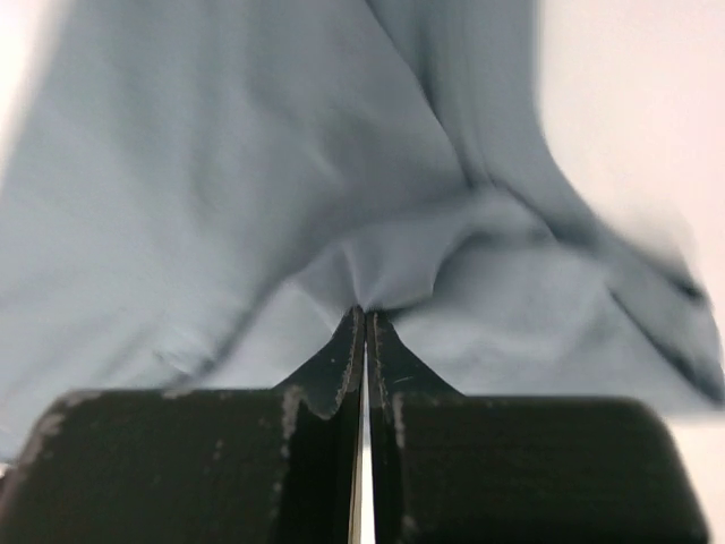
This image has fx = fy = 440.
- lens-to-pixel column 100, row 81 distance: 16 cm.
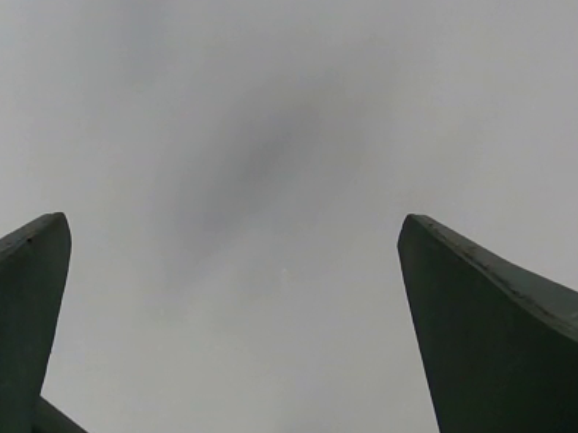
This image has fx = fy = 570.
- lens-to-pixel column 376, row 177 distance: 35 cm.
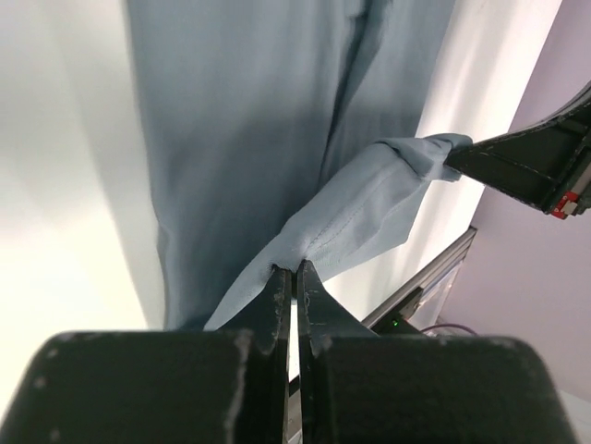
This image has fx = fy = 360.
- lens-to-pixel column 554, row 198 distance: 25 cm.
